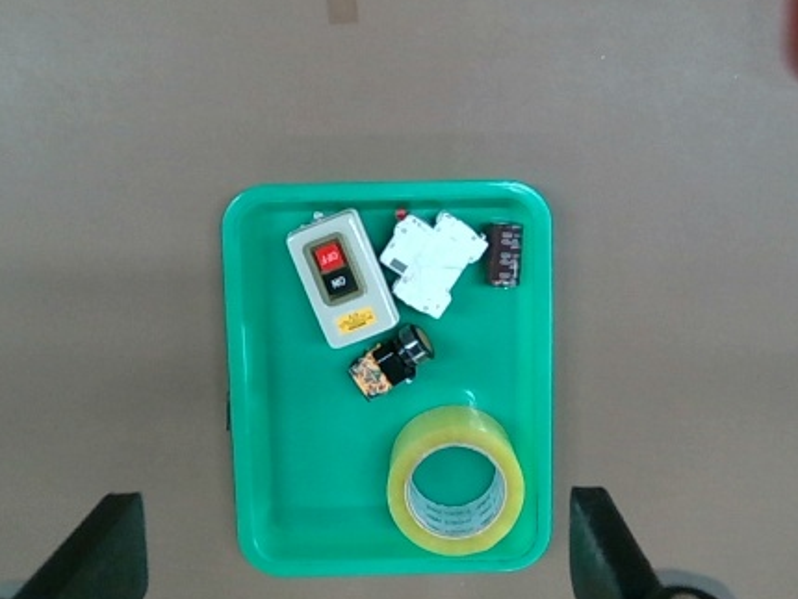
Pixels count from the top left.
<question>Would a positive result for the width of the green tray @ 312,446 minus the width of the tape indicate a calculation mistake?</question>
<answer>No</answer>
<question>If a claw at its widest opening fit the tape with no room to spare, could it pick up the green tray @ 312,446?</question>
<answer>No</answer>
